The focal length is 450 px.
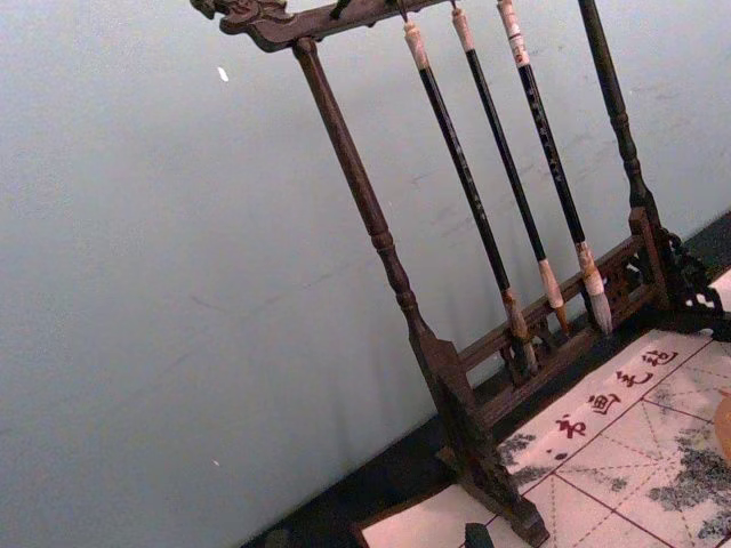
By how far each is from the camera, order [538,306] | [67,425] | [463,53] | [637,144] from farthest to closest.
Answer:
[637,144] > [463,53] > [67,425] > [538,306]

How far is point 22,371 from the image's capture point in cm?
32.2

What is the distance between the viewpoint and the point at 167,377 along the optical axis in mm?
358

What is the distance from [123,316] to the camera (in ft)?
1.11

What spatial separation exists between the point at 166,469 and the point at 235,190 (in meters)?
0.24

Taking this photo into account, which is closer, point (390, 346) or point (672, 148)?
point (390, 346)

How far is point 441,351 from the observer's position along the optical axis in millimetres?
244

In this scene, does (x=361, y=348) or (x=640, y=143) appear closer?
(x=361, y=348)

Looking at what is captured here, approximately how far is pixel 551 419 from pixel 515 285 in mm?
190

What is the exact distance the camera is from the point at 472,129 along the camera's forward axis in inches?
16.23

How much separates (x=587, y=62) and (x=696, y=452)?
370 millimetres

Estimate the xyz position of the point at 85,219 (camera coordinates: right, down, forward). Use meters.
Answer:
(-0.202, -0.034, 0.319)

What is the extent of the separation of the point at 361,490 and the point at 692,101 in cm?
54.0

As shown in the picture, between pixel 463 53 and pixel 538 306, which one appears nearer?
pixel 538 306

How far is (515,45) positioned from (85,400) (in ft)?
1.27

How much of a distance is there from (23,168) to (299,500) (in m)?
0.35

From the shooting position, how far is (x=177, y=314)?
1.155ft

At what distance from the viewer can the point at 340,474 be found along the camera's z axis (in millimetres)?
427

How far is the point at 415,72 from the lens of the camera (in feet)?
1.26

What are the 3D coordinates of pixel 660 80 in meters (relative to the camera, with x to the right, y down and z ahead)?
(0.316, -0.201, 0.480)

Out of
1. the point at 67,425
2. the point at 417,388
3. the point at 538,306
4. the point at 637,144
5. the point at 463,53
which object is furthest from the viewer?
the point at 637,144

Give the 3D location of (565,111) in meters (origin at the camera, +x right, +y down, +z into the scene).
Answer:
(0.197, -0.155, 0.445)

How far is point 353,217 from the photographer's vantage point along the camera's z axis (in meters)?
0.39
